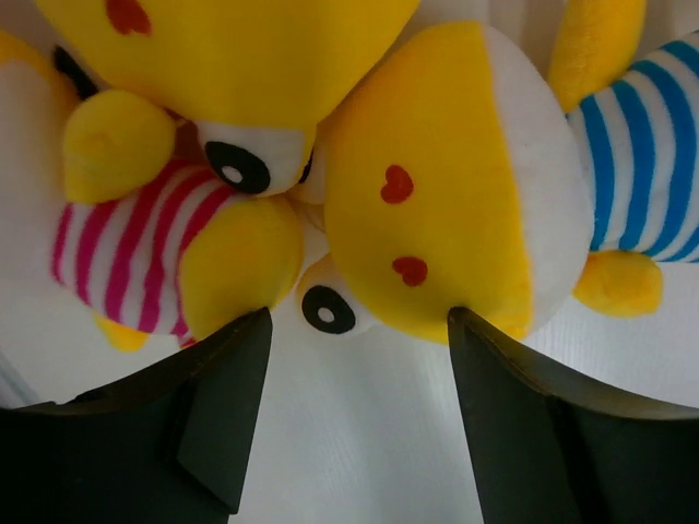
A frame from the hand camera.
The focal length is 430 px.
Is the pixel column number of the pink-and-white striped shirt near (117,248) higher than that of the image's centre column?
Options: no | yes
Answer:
no
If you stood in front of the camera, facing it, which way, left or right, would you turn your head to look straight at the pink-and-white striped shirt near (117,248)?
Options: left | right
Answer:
right
